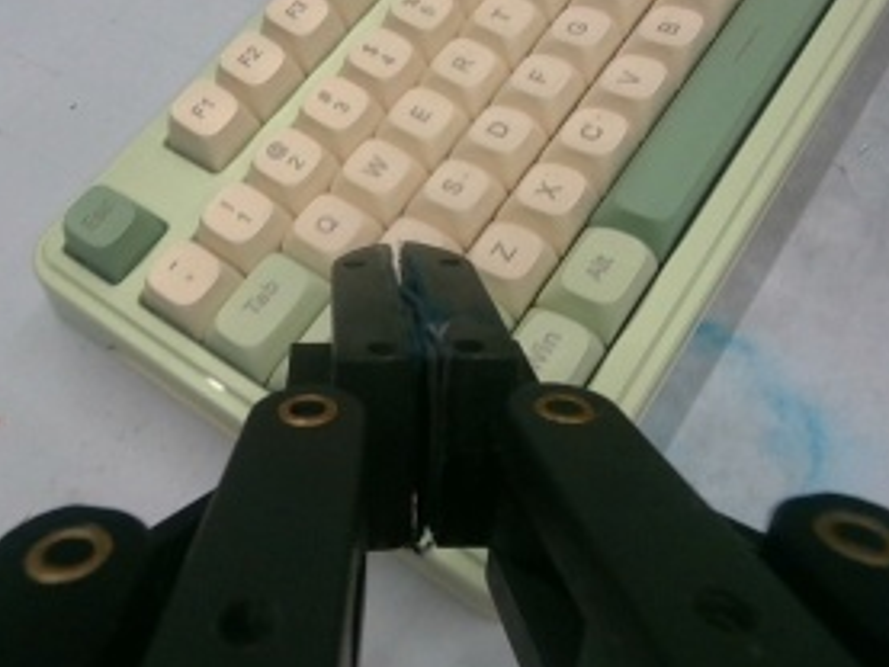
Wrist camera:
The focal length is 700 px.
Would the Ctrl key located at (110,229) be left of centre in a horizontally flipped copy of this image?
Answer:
no
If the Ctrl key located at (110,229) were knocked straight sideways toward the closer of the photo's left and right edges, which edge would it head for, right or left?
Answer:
left
